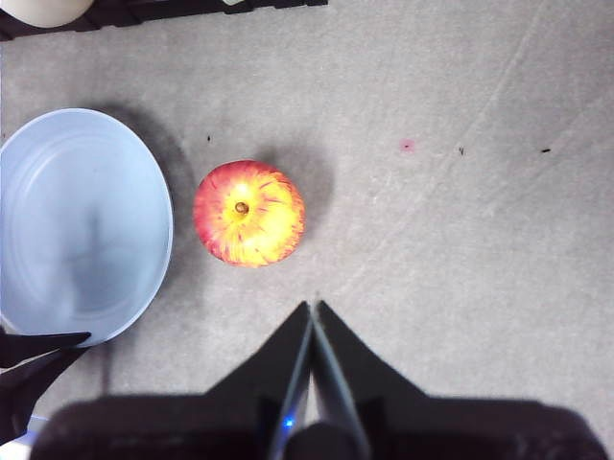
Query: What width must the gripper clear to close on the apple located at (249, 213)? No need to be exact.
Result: around 76 mm
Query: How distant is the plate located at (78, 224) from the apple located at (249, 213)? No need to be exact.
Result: around 206 mm
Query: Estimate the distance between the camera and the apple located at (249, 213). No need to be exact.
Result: around 284 mm
